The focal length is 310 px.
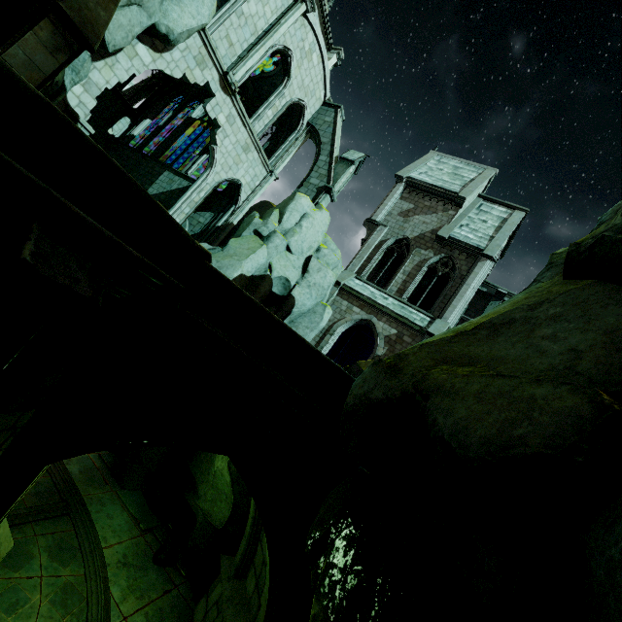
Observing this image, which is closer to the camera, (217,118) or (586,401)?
(586,401)

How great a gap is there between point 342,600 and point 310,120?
2354 centimetres

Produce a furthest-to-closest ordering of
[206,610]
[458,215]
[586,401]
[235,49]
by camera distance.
[458,215]
[235,49]
[206,610]
[586,401]

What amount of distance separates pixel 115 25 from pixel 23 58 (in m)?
6.00

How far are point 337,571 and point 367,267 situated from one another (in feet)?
63.7

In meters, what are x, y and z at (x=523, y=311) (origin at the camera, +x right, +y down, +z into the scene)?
(2.81, 0.01, 4.12)

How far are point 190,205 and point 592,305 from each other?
1749 centimetres

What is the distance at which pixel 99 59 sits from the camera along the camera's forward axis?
36.8 ft

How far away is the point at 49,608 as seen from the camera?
24.0 feet

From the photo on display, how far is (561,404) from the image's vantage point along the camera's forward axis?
8.07ft

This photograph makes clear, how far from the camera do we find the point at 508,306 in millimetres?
4512

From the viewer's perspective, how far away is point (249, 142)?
701 inches

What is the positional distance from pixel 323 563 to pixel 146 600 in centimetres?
857

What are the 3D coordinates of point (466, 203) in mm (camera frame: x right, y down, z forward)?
(11075, -7672, 22219)

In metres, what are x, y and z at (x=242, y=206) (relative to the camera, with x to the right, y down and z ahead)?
(-4.29, -6.55, 19.48)

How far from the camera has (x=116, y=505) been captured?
11023 millimetres

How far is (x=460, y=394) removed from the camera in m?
3.27

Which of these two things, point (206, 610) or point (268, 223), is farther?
point (268, 223)

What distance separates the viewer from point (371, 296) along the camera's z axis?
65.0 ft

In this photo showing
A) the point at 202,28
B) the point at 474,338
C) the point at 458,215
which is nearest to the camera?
the point at 474,338

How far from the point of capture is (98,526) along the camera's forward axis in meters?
9.82

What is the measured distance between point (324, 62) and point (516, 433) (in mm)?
23608

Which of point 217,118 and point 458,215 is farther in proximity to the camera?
point 458,215
